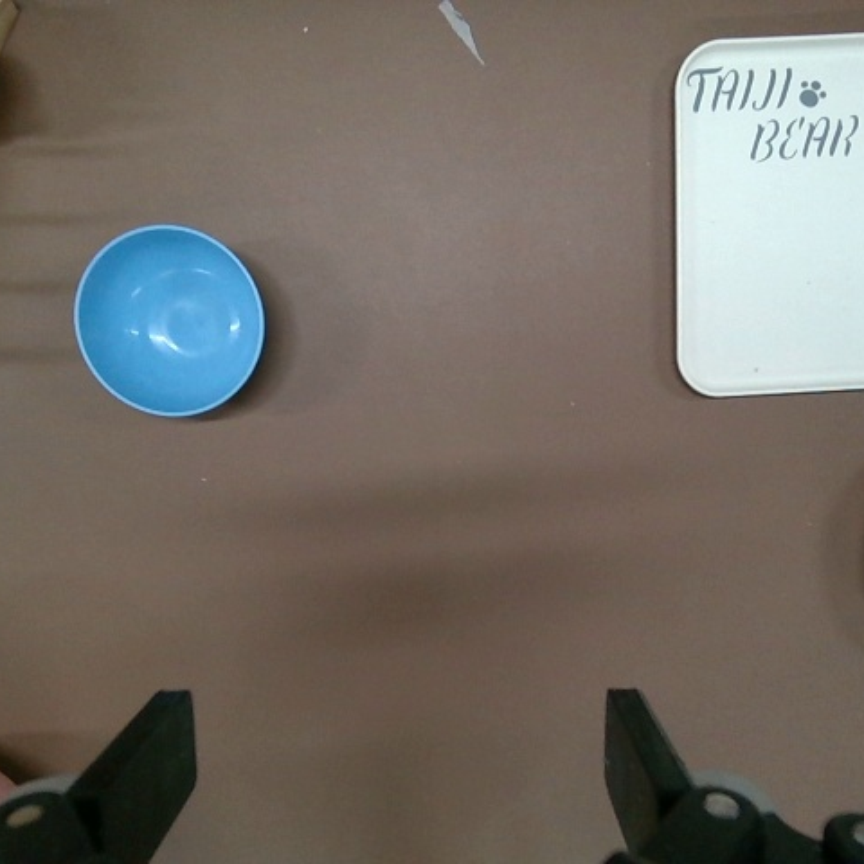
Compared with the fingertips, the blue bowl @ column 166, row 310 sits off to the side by 203 millimetres left.
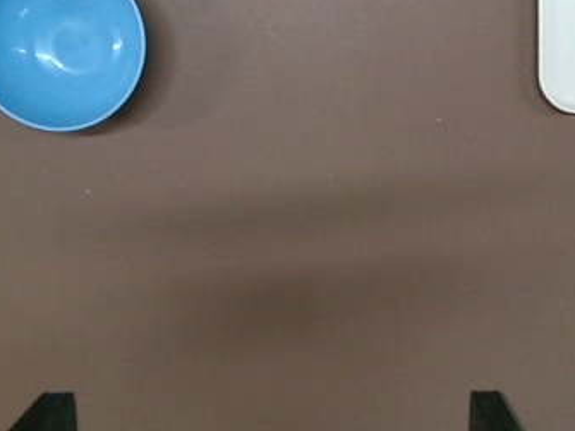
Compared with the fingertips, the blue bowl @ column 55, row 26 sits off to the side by 200 millimetres left.
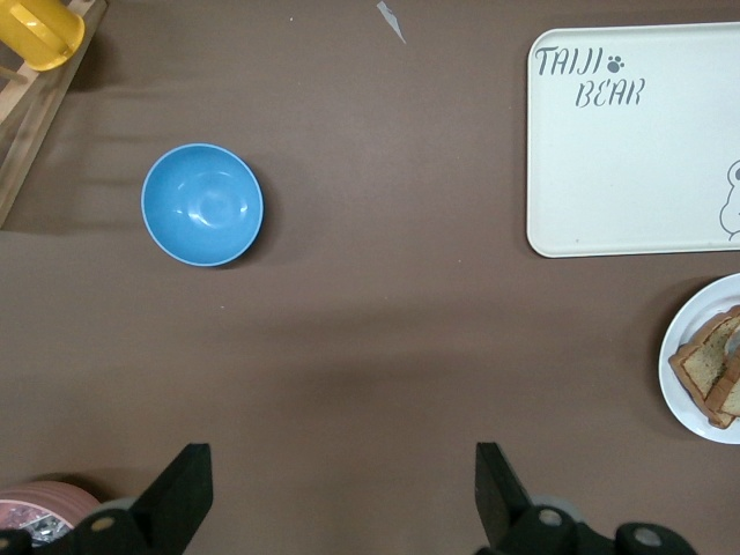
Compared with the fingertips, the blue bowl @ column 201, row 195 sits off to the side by 194 millimetres left.
